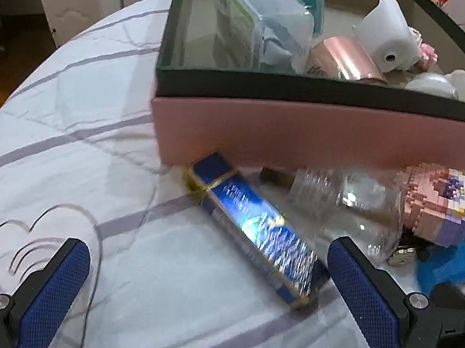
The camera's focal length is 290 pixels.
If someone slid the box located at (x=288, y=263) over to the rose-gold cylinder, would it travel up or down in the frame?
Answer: Up
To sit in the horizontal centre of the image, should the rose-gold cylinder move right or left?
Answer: Left
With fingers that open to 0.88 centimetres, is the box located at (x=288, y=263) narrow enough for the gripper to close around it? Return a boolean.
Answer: False
